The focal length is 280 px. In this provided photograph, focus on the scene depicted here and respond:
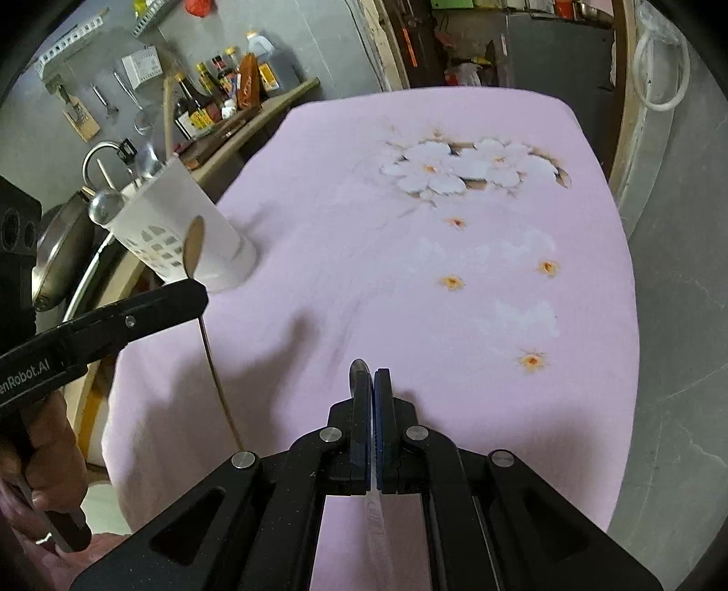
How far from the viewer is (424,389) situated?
0.14 m

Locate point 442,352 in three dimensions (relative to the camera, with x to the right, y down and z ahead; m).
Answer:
(0.043, 0.026, 0.153)

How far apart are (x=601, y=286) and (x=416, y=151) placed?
22.6 cm

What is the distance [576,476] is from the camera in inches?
3.65

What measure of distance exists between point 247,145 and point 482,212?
63.5cm

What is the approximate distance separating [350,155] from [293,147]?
4.77 inches

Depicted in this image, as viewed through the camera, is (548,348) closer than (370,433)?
No

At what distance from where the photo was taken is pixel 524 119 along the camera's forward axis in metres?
0.25

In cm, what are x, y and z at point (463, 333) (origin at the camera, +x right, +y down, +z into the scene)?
(5.6, 1.5, 15.4)

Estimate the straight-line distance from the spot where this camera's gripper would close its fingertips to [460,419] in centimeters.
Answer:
5.3

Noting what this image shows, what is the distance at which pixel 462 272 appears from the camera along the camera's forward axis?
6.83 inches

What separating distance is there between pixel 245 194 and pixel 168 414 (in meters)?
0.28

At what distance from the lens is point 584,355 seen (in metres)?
0.12

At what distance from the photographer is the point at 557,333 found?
134 millimetres

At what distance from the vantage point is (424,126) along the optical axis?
291 mm

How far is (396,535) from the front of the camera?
10.6 centimetres

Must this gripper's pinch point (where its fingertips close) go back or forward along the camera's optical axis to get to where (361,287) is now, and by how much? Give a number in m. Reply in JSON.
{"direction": "forward", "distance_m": 0.063}

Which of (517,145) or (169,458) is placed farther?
(517,145)

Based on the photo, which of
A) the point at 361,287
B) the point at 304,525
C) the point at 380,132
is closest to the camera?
the point at 304,525

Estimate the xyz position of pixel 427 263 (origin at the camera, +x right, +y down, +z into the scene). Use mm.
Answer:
(42, -29, 185)

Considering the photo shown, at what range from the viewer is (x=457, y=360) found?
5.80 inches

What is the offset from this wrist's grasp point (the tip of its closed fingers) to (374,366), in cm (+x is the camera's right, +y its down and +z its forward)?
(0.4, -0.2, 3.1)

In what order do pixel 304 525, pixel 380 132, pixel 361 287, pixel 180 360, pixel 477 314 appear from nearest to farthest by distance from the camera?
pixel 304 525 → pixel 477 314 → pixel 361 287 → pixel 180 360 → pixel 380 132

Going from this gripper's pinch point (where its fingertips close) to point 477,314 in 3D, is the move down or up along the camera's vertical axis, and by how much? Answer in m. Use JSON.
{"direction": "up", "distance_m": 0.031}

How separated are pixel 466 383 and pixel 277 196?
27.9 centimetres

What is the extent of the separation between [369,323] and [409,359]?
35 mm
